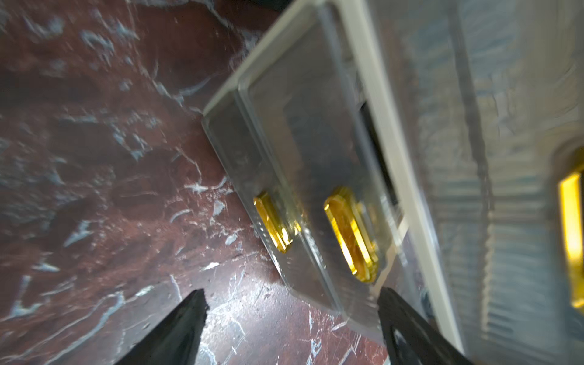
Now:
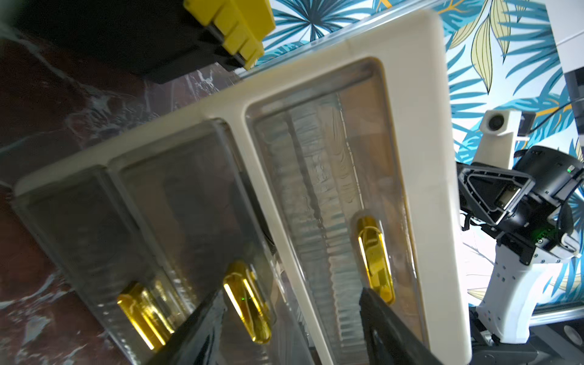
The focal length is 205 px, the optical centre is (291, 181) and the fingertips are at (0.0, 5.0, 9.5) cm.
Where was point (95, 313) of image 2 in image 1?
[247, 210]
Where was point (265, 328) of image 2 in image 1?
[366, 266]
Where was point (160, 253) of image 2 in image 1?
[279, 172]
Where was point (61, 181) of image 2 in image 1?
[219, 104]
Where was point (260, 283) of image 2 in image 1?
[369, 220]
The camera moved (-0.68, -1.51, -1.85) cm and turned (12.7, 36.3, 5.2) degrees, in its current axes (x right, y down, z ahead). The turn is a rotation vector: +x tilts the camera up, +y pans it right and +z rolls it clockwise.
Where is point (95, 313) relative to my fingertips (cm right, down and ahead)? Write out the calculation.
Same point in image 1: (247, 210)
Lens distortion: small
Without the rotation = (247, 210) rotated by (-12.7, -36.3, -5.2) degrees = (54, 303)
Shift in x = 54 − 95 = -41 px
Pixels from centre = 54 − 291 = -237 px
Depth = (focal length × move right − pixels from centre × move ahead) / shift = (205 × (-0.68) − (-237) × (-1.85)) / (-41) = (-139.4 − 438.45) / (-41) = -577.85 / (-41) = 14.1 cm
Right of the camera ≈ -13.6 cm
Down from the camera ≈ 8.5 cm
From the fingertips = (right, down, depth) − fingertips = (-13.6, 8.5, 14.1) − (0.0, 5.0, 9.5) = (-13.6, 3.5, 4.6) cm
Between the fingers? no
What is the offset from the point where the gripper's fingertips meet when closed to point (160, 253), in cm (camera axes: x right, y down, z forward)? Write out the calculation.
Same point in image 1: (279, 172)
Lens distortion: small
Without the rotation = (279, 172) rotated by (-12.7, -36.3, -5.2) degrees = (120, 233)
Shift in x = 120 − 160 = -40 px
Pixels from centre = 120 − 291 = -171 px
Depth = (focal length × move right − pixels from centre × move ahead) / shift = (205 × (-0.68) − (-171) × (-1.85)) / (-40) = (-139.4 − 316.35) / (-40) = -455.75 / (-40) = 11.4 cm
Right of the camera ≈ -7.3 cm
Down from the camera ≈ 3.8 cm
From the fingertips = (right, down, depth) − fingertips = (-7.3, 3.8, 11.4) − (0.0, 5.0, 9.5) = (-7.3, -1.2, 1.9) cm
Between the fingers? no
